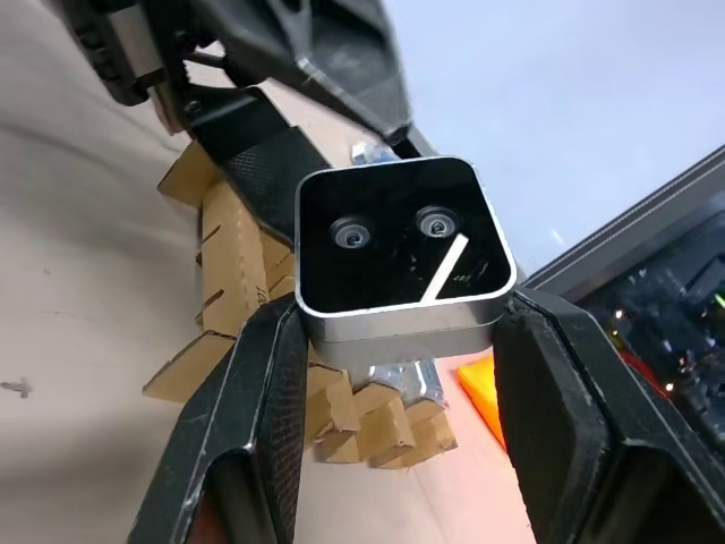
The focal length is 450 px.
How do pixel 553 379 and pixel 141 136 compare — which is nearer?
pixel 553 379

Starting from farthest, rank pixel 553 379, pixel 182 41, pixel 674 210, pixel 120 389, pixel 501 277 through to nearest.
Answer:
pixel 674 210 > pixel 120 389 > pixel 182 41 > pixel 501 277 > pixel 553 379

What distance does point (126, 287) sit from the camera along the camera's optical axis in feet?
0.664

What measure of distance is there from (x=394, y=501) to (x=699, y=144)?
0.746 m

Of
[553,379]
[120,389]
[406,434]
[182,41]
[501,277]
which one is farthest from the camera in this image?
[406,434]

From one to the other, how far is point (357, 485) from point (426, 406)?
0.055 meters

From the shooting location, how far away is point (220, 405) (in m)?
0.064

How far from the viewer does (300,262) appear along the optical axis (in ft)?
0.313

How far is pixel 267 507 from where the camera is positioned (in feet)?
0.206

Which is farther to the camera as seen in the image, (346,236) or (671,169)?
(671,169)

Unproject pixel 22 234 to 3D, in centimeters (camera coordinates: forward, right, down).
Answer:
(18.0, -13.6, -1.4)

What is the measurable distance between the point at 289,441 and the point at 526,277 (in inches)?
30.32

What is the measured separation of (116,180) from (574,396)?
248 millimetres

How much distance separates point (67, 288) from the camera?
0.180 m

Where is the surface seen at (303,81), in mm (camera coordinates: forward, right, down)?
(77, -9, -32)

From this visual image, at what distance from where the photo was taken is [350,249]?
0.097m

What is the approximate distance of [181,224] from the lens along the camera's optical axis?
0.842 ft

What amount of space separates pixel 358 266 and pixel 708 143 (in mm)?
821

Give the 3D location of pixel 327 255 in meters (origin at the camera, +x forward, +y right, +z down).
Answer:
(0.096, -0.006, -0.003)

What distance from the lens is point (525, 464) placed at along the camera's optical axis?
0.075 metres

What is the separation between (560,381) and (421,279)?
3.4 cm

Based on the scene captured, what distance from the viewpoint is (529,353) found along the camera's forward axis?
0.075 m

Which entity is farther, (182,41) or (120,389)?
(120,389)
